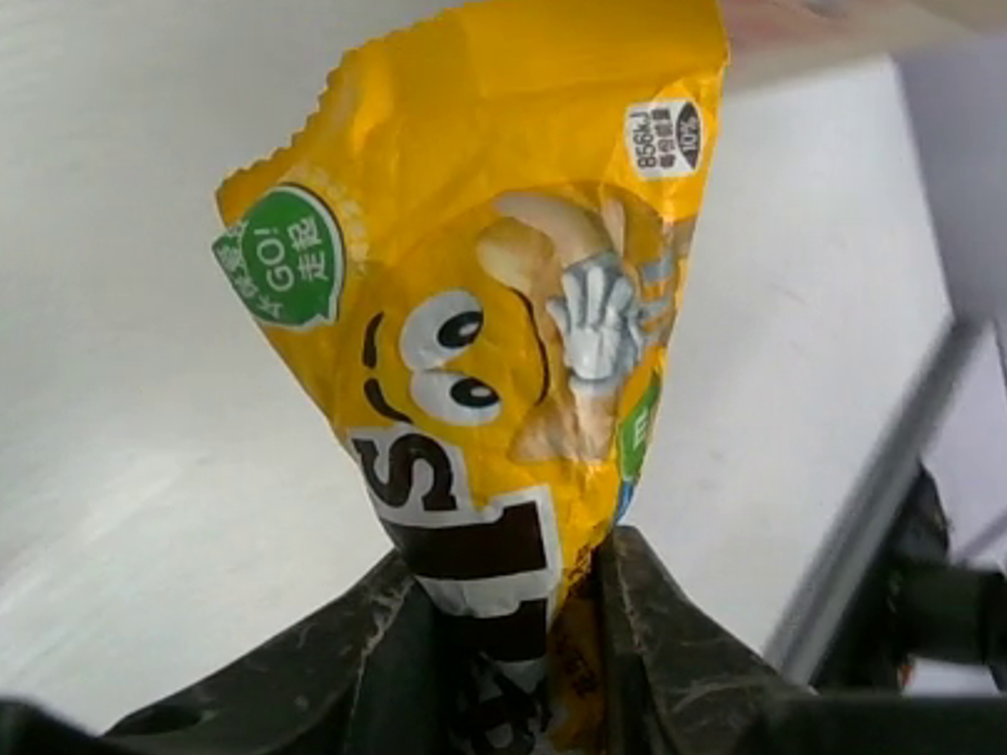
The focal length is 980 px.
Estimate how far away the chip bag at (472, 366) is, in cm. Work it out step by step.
Real size ≈ 4.5 cm
Edge pixels: (262, 330), (657, 398)
Size in pixels = √((657 − 262)² + (398 − 330)²) = 401 px
Distance from the camera = focal length × real size ÷ size in pixels = 980 × 4.5 ÷ 401 = 11.0 cm
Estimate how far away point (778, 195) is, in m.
0.499
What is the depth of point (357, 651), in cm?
9.2
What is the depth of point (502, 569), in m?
0.113
